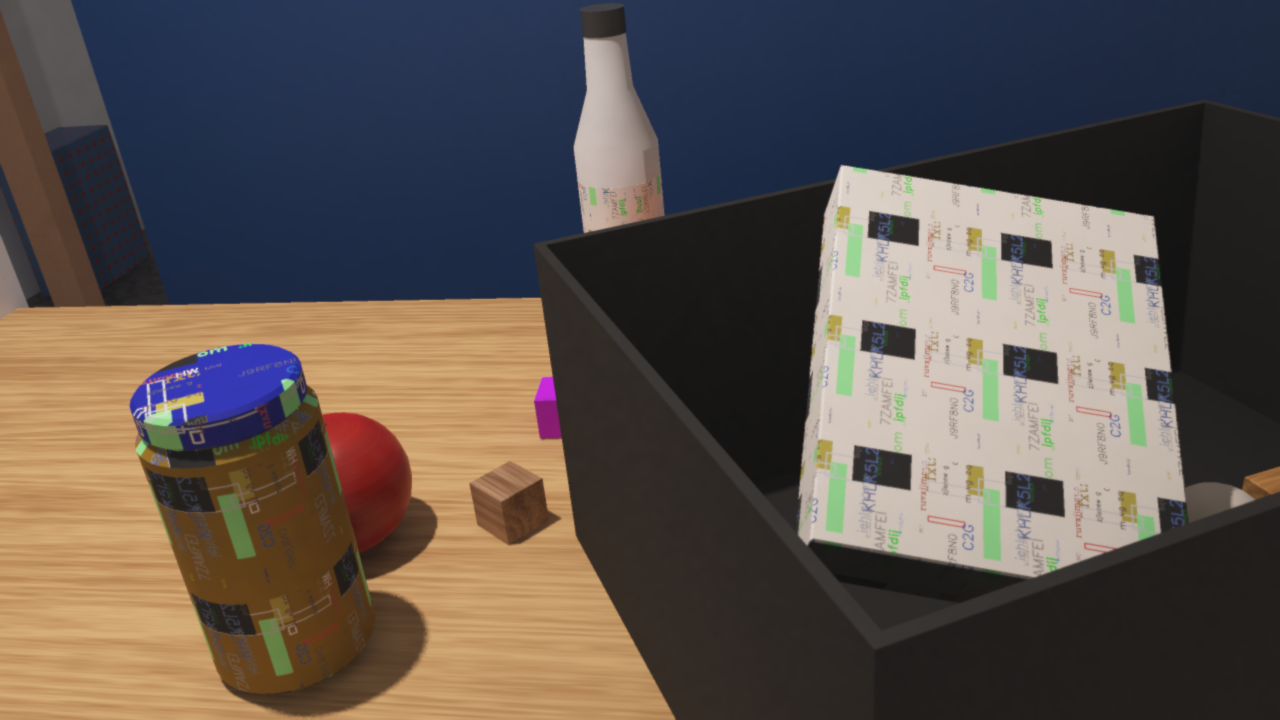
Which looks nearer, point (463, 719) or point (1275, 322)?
point (463, 719)

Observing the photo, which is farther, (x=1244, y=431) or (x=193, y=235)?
(x=193, y=235)

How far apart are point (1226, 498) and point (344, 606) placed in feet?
1.223

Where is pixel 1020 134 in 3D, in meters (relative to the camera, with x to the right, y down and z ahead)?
(0.349, -0.207, 0.971)

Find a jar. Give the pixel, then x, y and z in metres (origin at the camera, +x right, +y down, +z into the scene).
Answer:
(255, 515), at (-0.160, 0.065, 0.440)

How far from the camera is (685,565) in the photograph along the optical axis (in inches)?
14.97

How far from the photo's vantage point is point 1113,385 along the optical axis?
385mm

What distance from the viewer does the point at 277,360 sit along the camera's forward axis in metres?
0.460

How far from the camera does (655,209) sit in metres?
0.756

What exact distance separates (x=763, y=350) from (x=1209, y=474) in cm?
24.9

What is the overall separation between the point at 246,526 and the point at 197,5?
30.37 inches

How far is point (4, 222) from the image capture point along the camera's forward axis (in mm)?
3342

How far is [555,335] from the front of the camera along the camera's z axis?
1.639 ft

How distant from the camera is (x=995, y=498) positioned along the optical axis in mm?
359

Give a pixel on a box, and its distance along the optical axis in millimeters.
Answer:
(983,388), 381 millimeters

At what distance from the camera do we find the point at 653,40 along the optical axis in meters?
0.982

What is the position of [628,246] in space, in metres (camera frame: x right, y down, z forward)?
(-0.006, -0.055, 0.510)

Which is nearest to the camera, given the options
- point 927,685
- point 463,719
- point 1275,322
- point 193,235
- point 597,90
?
point 927,685

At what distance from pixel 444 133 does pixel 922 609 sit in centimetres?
73.4
